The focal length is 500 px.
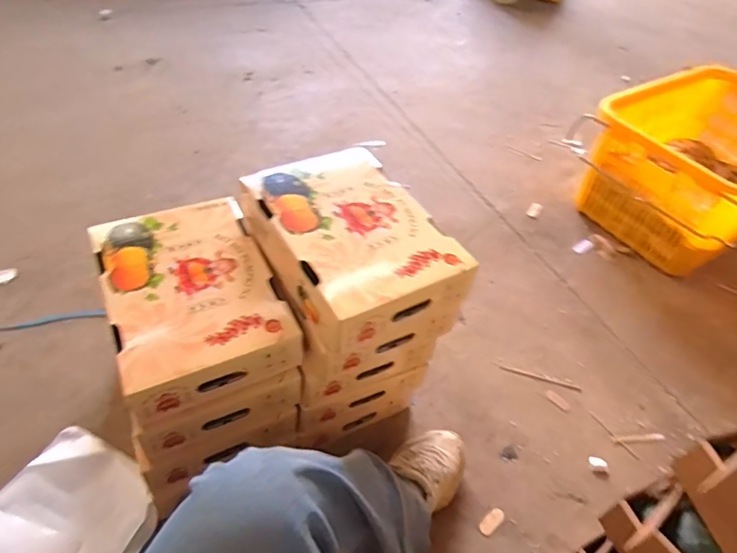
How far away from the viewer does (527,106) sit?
170.2cm

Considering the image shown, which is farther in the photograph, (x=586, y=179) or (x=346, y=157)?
(x=586, y=179)

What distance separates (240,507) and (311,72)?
1.556 meters

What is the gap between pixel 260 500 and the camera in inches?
16.37

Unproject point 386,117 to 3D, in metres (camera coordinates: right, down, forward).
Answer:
(0.055, -0.500, 1.539)

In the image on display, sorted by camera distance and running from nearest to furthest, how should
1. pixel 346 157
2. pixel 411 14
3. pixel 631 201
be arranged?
1. pixel 346 157
2. pixel 631 201
3. pixel 411 14

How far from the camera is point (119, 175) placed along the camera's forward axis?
4.003 ft

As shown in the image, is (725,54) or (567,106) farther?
(725,54)

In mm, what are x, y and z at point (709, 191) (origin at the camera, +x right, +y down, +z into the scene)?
(702, -178, 1040)

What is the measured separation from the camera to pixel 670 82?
1.240m

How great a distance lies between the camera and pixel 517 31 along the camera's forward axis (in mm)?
2104

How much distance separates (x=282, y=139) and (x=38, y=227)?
2.186ft

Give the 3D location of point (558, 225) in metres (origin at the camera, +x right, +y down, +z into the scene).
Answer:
(0.488, -0.135, 1.292)

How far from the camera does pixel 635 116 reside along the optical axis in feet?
4.117

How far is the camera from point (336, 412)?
0.789 metres

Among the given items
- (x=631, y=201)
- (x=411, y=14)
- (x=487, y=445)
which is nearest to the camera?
(x=487, y=445)

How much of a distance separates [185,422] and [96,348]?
37.5 cm

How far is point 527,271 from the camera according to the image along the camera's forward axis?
3.897ft

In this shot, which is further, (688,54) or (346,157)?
(688,54)

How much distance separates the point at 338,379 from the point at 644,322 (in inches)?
29.86

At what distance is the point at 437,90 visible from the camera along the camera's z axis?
5.519 feet

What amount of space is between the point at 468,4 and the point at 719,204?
160.6 cm

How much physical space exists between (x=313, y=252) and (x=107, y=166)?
84.5cm
